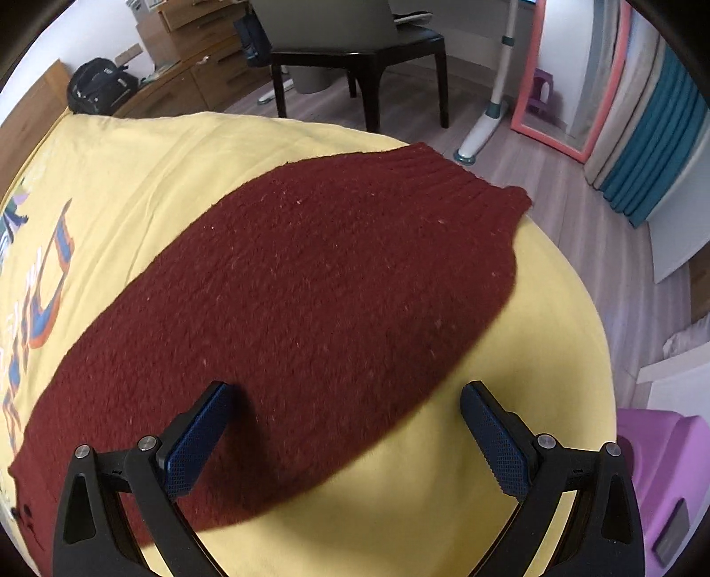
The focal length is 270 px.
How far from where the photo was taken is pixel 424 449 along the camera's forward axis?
0.095m

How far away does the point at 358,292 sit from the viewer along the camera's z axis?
11.8cm

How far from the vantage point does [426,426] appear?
0.099 meters

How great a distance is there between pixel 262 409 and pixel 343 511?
5.5 centimetres

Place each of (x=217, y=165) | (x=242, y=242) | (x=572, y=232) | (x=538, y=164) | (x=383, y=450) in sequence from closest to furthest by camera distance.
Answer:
(x=383, y=450) → (x=242, y=242) → (x=217, y=165) → (x=572, y=232) → (x=538, y=164)

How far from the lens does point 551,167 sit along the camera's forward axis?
76.0 centimetres

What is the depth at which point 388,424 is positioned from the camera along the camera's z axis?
9.9cm

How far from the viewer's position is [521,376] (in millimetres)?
103

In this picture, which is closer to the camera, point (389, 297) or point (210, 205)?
point (389, 297)

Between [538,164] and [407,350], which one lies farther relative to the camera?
[538,164]

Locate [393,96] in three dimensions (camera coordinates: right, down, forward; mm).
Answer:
(198, -948, 975)

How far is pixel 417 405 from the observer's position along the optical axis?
0.102m

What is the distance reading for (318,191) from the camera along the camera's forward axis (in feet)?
0.466

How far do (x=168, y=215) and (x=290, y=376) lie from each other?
148 millimetres

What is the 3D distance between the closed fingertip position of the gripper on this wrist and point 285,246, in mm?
73

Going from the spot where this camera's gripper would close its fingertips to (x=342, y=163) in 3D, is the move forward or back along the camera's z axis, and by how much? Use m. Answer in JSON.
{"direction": "forward", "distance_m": 0.027}

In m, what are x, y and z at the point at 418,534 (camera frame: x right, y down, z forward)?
(0.028, 0.095, 0.081)

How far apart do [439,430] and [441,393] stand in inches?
0.61

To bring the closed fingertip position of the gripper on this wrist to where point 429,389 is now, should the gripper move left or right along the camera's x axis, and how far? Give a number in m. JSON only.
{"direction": "right", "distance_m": 0.031}

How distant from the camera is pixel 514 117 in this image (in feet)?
2.630

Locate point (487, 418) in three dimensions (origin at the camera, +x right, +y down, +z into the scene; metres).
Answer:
(0.047, 0.039, 0.079)

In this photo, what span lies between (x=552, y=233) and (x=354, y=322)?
0.856 metres

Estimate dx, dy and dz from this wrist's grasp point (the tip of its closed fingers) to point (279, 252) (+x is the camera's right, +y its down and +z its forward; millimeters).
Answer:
(-36, -62, 0)

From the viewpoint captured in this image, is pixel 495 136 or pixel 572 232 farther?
pixel 495 136

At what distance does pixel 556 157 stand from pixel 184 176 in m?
1.282

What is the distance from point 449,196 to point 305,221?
0.083 meters

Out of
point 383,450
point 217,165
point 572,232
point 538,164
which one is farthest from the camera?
point 538,164
